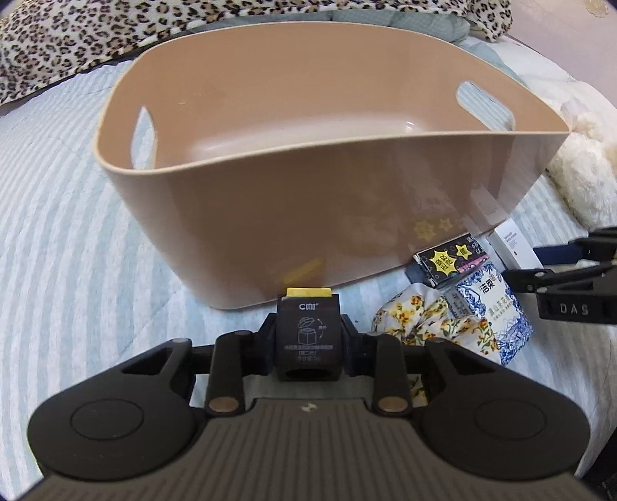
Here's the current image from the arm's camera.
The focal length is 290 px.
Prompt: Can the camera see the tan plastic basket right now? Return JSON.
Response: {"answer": true}

